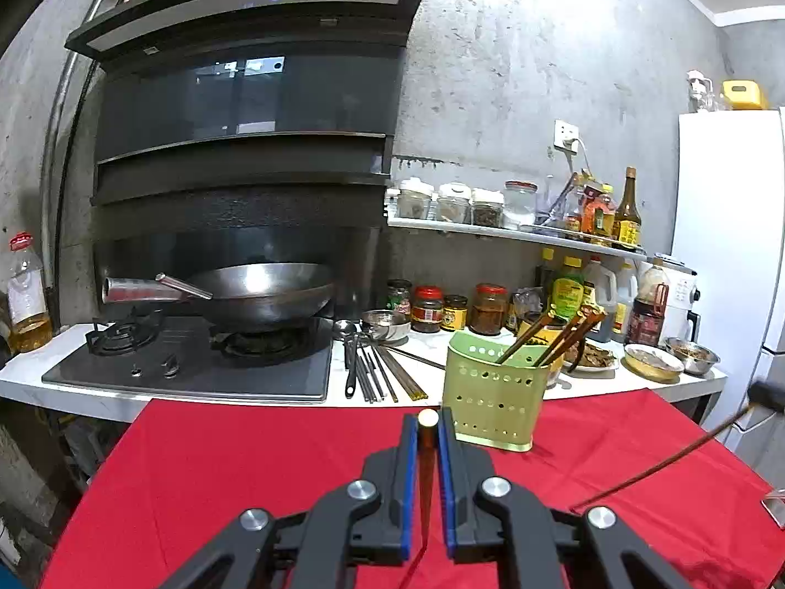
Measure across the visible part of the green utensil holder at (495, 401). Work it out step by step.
Actual span ~ 13.1 cm
Edges: (444, 383), (542, 401)
Span in the image = sqrt((542 - 444)**2 + (401 - 383)**2) = 100 px
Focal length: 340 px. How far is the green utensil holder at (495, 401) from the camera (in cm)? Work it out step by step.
Distance from the camera = focal length * actual span / span in the image = 340 * 13.1 / 100 = 44.5 cm
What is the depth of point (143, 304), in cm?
69.6
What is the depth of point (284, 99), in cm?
61.7
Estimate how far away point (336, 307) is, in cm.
88.6
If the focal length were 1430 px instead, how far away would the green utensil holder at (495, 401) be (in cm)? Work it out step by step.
Distance from the camera = focal length * actual span / span in the image = 1430 * 13.1 / 100 = 187.3 cm
